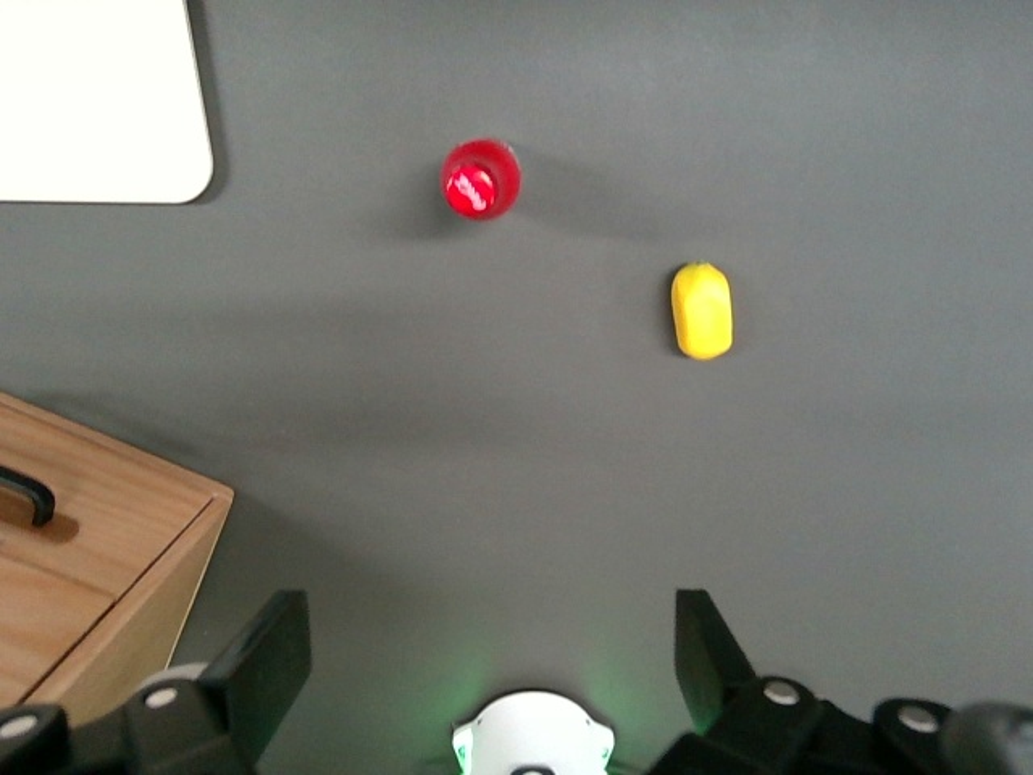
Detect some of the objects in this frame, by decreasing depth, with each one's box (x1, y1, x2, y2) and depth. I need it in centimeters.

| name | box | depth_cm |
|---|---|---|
| yellow block | [671, 263, 733, 360] | 49.3 |
| white board | [0, 0, 213, 203] | 47.6 |
| wooden drawer box | [0, 394, 232, 723] | 43.5 |
| red bottle | [441, 139, 521, 220] | 32.9 |

